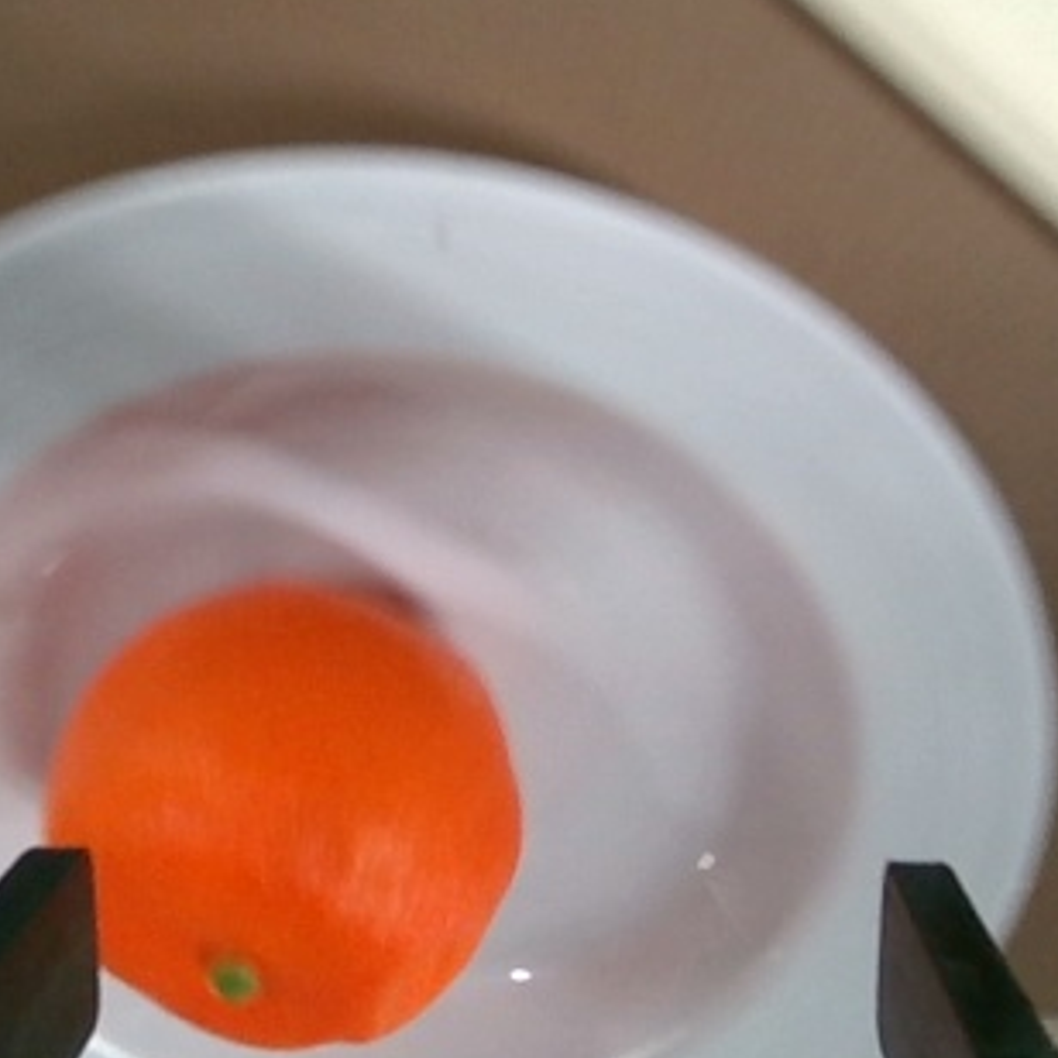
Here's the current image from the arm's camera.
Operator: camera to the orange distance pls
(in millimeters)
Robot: 183 millimetres
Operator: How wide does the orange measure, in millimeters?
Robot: 70 millimetres
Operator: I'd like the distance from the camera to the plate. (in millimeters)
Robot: 210 millimetres
